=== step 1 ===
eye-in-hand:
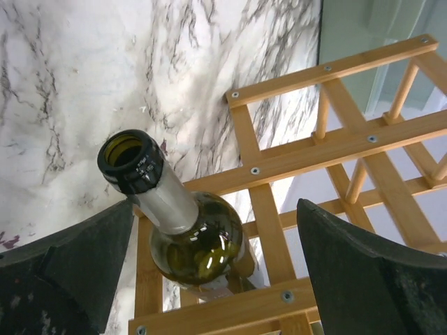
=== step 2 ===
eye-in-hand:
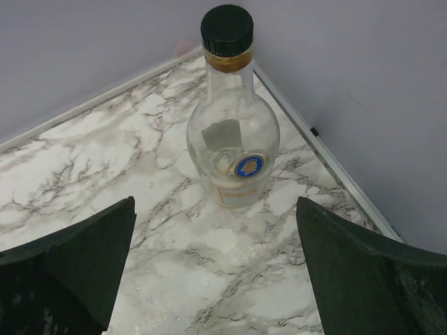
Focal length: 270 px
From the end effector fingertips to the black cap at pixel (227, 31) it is 9 cm.
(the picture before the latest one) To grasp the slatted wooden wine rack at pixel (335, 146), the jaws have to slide right.
